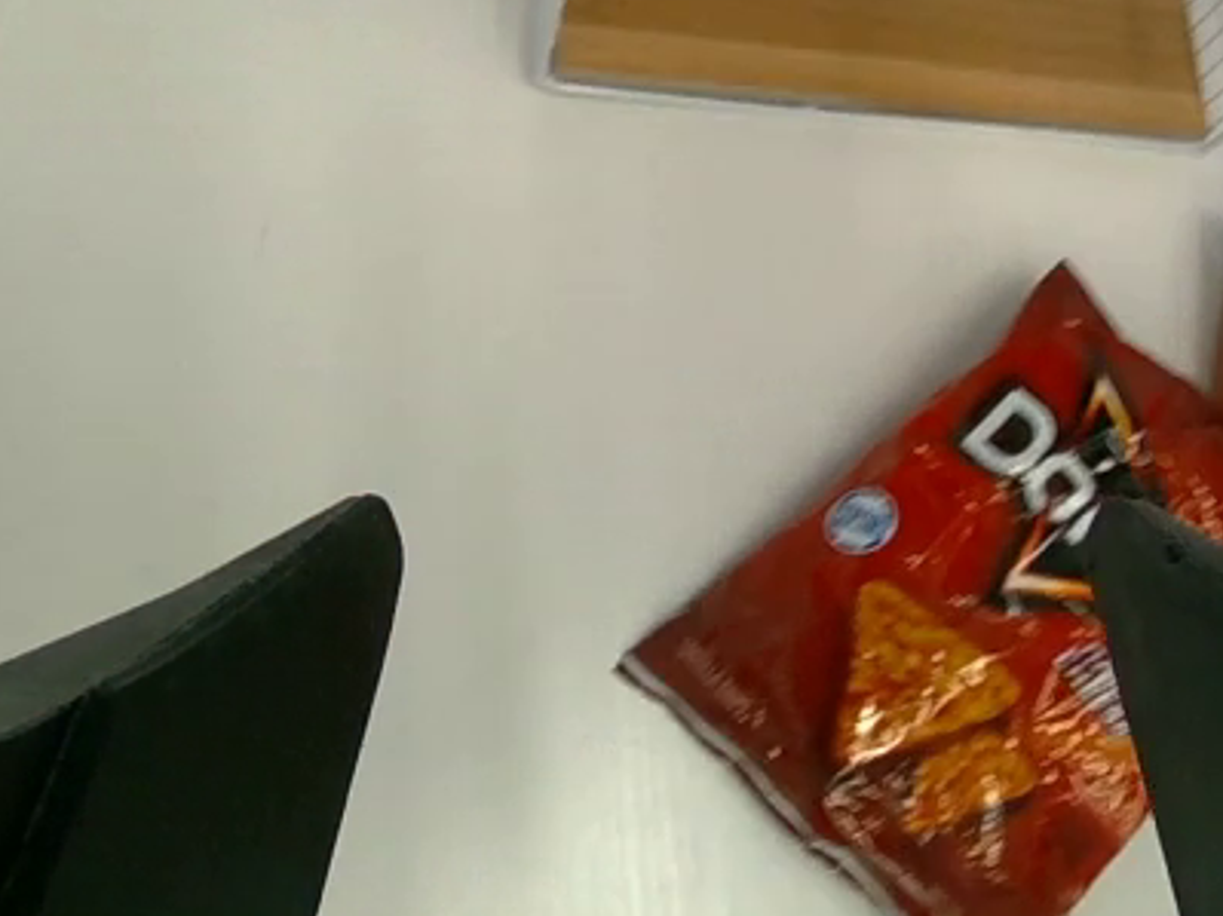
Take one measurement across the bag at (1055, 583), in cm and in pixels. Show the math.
Physical size ~ 20.5 cm
Endpoints: (814, 845), (1209, 418)
Size in pixels = sqrt((1209 - 814)**2 + (845 - 418)**2) = 582 px
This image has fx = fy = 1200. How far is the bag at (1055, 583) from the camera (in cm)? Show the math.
Distance = focal length * physical size / size in pixels = 1200 * 20.5 / 582 = 42.3 cm
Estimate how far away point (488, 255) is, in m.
0.437
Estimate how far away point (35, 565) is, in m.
0.369
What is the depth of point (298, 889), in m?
0.117
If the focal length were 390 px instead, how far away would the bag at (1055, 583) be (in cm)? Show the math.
Distance = focal length * physical size / size in pixels = 390 * 20.5 / 582 = 13.7 cm
